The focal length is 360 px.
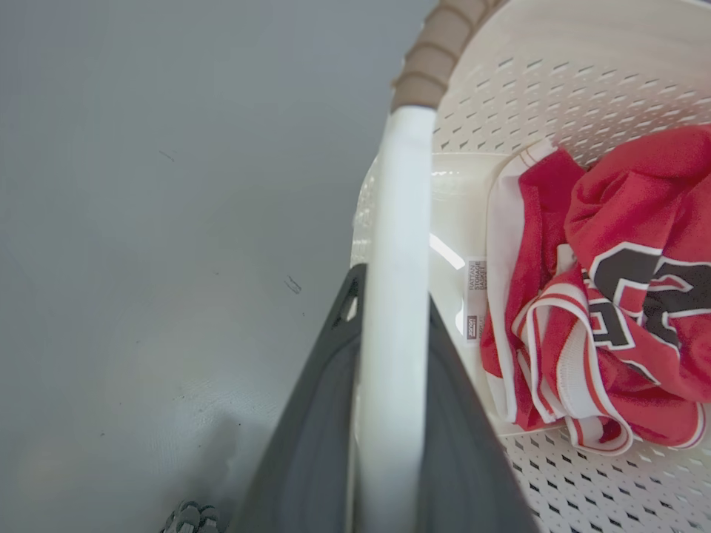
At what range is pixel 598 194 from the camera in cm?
15.0

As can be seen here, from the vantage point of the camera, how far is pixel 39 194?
297 millimetres

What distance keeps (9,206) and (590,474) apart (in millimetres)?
471

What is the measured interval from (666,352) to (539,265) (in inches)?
2.62

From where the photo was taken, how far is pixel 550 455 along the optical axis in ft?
0.659

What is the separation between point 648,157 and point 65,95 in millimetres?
424

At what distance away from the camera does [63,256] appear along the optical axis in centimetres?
29.2

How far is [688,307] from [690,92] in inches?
3.66

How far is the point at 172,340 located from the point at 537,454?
0.273m

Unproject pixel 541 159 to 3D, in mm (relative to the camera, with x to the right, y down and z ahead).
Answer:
(95, -55, 177)

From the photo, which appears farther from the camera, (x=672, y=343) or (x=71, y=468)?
(x=71, y=468)

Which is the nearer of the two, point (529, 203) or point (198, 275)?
point (529, 203)

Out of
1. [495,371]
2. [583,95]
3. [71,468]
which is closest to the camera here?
[583,95]

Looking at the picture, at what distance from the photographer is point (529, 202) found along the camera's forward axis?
18.4cm

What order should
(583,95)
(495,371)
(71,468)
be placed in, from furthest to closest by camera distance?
(71,468) → (495,371) → (583,95)

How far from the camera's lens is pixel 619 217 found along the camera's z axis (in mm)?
136

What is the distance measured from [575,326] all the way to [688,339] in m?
0.049

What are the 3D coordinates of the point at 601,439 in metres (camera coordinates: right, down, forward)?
(0.137, 0.097, 0.193)

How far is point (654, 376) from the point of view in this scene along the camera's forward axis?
146mm

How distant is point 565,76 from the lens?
13.4cm

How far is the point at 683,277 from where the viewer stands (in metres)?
0.142

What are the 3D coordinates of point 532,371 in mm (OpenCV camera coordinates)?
(89, 53, 177)
